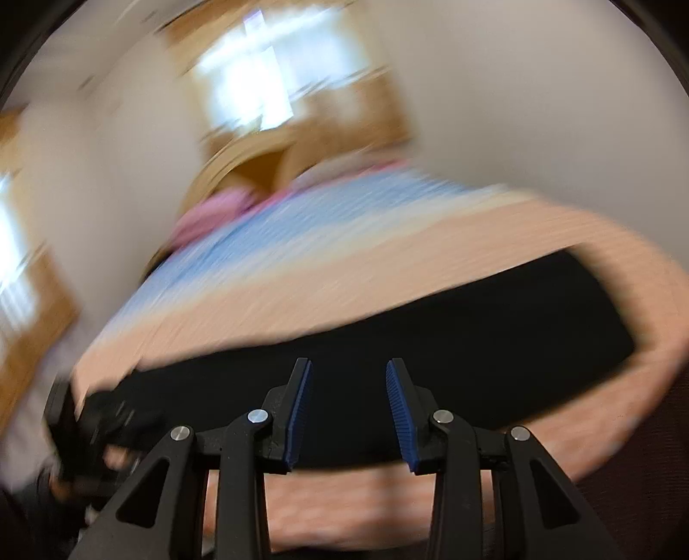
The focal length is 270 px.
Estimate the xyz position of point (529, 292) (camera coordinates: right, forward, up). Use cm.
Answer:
(16.3, 19.6, 0.4)

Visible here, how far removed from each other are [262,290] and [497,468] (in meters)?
0.50

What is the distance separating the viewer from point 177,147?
1.60 meters

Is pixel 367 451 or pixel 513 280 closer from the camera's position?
pixel 367 451

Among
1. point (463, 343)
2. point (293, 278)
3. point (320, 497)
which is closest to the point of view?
point (320, 497)

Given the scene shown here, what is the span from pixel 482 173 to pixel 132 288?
123.53 inches

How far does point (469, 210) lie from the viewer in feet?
1.47

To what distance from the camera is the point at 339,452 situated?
16.6 centimetres

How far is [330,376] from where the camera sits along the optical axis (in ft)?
0.75

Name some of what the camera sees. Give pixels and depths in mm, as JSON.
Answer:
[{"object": "pants", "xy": [431, 345], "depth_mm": 206}]

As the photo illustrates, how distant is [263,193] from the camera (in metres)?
1.82

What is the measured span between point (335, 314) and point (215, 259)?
2.482 feet

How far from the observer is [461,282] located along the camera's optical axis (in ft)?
0.85

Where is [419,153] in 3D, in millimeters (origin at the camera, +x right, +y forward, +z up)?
(553, 1744, 1083)

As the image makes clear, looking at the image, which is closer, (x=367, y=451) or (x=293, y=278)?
(x=367, y=451)

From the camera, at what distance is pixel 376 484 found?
0.453 feet

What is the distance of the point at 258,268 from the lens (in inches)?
24.64
